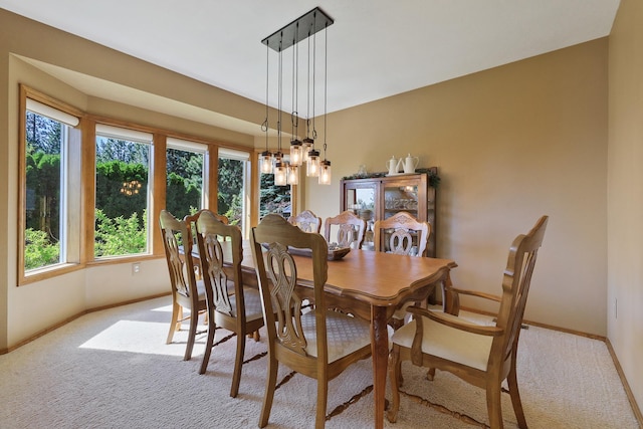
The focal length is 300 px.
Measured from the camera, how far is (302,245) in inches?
50.6

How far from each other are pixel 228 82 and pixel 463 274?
3.55 metres

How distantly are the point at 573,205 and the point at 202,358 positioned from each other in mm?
3446

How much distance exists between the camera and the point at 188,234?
201 centimetres

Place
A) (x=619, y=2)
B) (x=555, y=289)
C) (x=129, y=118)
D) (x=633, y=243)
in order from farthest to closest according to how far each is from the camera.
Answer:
(x=129, y=118), (x=555, y=289), (x=619, y=2), (x=633, y=243)

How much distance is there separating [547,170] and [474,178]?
2.09 ft

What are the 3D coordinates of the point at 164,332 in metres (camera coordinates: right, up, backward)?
(-1.42, -1.07, -2.67)

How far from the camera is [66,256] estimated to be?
3047 millimetres

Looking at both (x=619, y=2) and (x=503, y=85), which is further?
(x=503, y=85)

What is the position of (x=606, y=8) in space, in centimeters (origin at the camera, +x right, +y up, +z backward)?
(213, 154, -221)

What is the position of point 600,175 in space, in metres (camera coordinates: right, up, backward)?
(2.48, 0.35, -2.62)

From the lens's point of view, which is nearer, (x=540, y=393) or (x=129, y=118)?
(x=540, y=393)

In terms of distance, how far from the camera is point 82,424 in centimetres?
155

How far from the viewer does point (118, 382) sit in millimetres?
1920

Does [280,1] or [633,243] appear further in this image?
[280,1]

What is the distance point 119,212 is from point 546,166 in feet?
15.0

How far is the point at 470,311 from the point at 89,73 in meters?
4.46

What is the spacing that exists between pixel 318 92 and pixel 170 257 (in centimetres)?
272

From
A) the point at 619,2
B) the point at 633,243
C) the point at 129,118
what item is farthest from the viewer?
the point at 129,118

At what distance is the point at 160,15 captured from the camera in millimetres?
2316

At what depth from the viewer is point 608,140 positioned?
101 inches

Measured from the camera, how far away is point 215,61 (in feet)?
10.0

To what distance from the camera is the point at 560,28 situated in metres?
2.47
